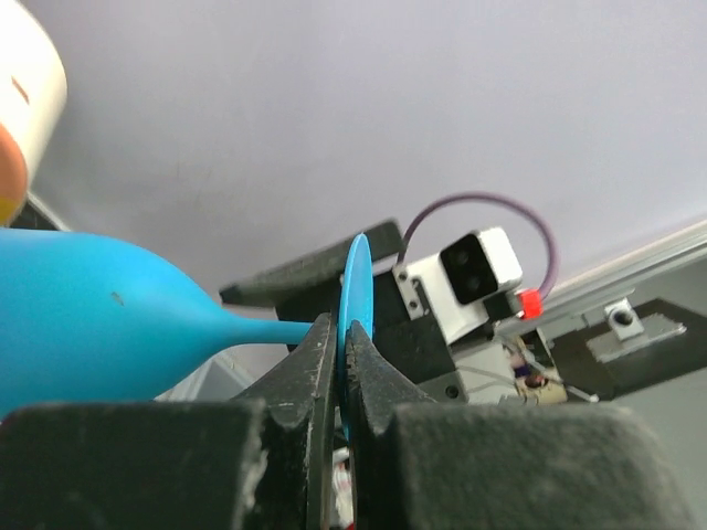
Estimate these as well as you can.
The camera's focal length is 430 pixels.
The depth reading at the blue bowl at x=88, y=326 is 132 millimeters.
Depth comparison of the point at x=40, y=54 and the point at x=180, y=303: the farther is the point at x=40, y=54.
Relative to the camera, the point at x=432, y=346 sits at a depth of 277 millimeters.
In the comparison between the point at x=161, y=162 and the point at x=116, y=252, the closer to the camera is the point at x=116, y=252.
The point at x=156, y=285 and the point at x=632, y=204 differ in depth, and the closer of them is the point at x=156, y=285.
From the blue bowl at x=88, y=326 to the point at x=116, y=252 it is 29 millimeters.
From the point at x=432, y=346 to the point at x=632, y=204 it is 536 millimeters.
